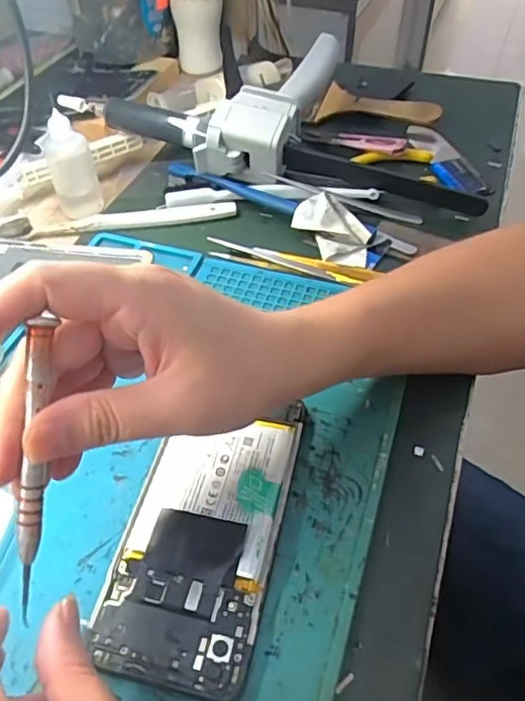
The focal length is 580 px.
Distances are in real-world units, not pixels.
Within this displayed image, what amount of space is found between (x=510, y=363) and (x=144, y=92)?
41.4cm

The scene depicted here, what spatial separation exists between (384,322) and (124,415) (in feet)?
0.434

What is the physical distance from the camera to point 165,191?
46.2 centimetres

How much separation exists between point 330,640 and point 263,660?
0.100 ft

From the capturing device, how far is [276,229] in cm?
44.5

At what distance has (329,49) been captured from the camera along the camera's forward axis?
48.0 centimetres

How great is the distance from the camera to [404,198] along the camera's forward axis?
0.453 metres

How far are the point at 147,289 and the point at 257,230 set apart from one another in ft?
0.829

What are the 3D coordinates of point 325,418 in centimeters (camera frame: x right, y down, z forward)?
(3.6, 3.8, 32.9)

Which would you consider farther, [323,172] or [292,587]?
[323,172]

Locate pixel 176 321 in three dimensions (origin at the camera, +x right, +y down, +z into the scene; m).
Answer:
(-0.032, -0.011, 0.216)

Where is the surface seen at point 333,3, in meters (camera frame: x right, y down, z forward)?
(0.135, -0.657, 1.093)

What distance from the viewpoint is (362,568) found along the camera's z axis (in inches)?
10.76

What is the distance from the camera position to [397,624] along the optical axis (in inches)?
10.25

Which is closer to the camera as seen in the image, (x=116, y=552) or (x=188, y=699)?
(x=188, y=699)

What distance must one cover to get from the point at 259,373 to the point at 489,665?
0.458 m

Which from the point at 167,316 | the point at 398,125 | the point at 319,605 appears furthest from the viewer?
the point at 398,125

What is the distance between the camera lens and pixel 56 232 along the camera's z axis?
444 mm

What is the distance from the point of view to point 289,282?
40.2 cm

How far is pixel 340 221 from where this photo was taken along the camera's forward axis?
16.26 inches

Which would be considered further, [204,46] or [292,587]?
[204,46]

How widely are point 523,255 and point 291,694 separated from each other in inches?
9.86

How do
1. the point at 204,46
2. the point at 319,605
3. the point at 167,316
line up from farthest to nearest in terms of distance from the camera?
the point at 204,46, the point at 319,605, the point at 167,316
